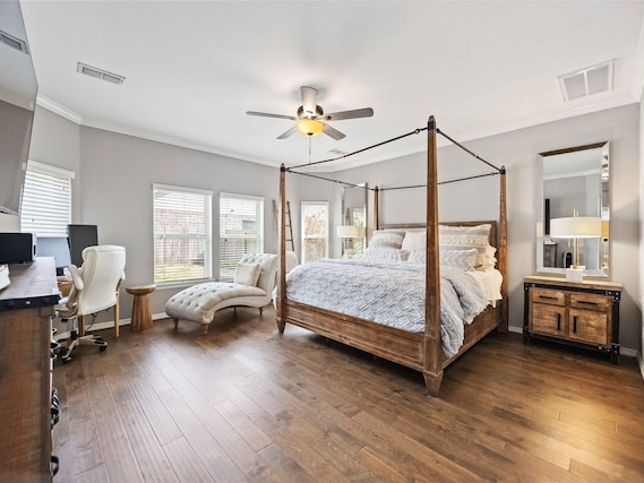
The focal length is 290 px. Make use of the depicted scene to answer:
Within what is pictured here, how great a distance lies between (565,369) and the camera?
2.78 metres

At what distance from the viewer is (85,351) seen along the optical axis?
3016 millimetres

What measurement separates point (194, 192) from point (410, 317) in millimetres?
3913

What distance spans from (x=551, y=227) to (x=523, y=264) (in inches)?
25.4

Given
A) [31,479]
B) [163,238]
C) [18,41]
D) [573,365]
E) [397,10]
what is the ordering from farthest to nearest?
[163,238]
[573,365]
[397,10]
[18,41]
[31,479]

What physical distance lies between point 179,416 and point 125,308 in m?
2.76

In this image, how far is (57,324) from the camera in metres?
3.39

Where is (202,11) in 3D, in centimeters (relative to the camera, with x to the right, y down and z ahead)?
(-82, -157, 193)

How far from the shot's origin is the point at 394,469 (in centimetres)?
155

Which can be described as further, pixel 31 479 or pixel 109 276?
pixel 109 276

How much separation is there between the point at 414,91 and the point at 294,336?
122 inches

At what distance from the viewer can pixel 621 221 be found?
315 centimetres

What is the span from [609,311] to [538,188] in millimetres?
1588

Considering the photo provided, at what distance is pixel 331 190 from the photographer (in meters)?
6.31

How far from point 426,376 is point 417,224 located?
9.71 ft

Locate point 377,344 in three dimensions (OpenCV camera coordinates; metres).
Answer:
(0.51, 0.96, 2.69)

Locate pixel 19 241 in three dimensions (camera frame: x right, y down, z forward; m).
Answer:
(-2.34, 0.00, 2.13)

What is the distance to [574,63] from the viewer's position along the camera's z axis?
2581 millimetres

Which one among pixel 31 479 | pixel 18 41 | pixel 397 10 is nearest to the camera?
pixel 31 479

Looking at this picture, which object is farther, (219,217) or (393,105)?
(219,217)

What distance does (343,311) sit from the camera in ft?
9.71

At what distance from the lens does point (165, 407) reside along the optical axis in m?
2.05
